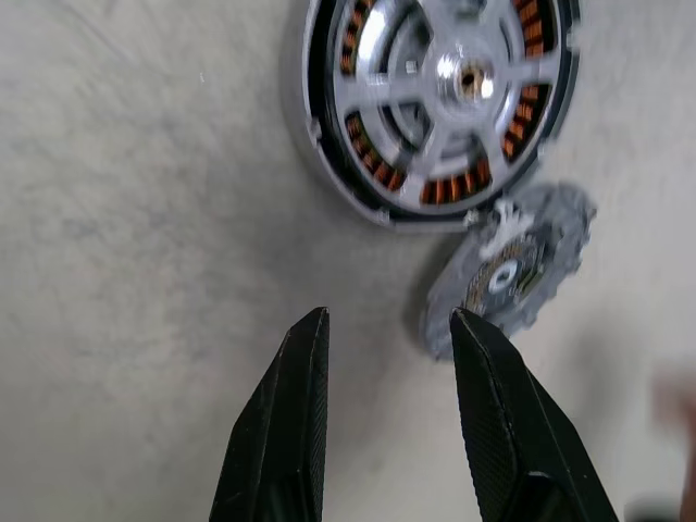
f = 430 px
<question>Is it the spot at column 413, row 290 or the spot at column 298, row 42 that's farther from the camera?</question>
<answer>spot at column 413, row 290</answer>
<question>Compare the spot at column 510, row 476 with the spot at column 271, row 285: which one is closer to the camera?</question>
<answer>spot at column 510, row 476</answer>
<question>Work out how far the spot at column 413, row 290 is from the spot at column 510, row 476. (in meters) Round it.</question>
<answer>0.10</answer>
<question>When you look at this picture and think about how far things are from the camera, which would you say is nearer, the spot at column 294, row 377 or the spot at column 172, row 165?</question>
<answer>spot at column 294, row 377</answer>
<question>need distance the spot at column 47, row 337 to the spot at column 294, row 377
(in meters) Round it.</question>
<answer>0.07</answer>
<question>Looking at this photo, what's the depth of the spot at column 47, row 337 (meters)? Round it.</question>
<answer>0.10</answer>
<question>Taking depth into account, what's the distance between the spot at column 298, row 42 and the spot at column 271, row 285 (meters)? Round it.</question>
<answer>0.07</answer>
